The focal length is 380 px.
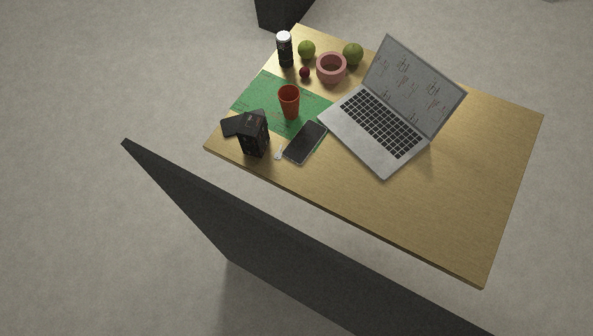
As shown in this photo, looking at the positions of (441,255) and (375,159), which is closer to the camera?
(441,255)

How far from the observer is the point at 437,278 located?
187.0 cm

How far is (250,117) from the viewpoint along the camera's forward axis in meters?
1.118

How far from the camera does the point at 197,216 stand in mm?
1250

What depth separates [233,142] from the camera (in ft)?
4.047

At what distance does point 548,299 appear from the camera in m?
1.802

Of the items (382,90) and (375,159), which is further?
(382,90)

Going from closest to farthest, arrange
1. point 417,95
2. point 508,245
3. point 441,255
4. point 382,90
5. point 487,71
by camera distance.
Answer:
point 441,255
point 417,95
point 382,90
point 508,245
point 487,71

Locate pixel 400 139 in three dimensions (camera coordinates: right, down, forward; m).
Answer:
(0.325, -0.089, 1.190)

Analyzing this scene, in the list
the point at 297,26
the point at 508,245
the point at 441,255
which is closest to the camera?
the point at 441,255

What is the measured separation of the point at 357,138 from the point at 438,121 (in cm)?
24.4

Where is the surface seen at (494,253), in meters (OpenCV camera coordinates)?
(0.536, 0.232, 1.031)

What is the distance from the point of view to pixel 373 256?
193.6 cm

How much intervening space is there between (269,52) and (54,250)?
1.746 metres

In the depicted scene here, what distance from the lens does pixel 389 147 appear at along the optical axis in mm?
1179

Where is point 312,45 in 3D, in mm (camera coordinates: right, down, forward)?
(55, -427, 1330)

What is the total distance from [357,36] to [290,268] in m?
1.961

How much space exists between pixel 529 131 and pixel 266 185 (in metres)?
1.330

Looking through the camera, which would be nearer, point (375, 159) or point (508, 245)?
point (375, 159)

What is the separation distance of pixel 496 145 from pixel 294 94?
64.9 centimetres

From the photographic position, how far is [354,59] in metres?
1.306

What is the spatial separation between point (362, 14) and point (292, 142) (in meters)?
1.868

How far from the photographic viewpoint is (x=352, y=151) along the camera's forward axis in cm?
118.3
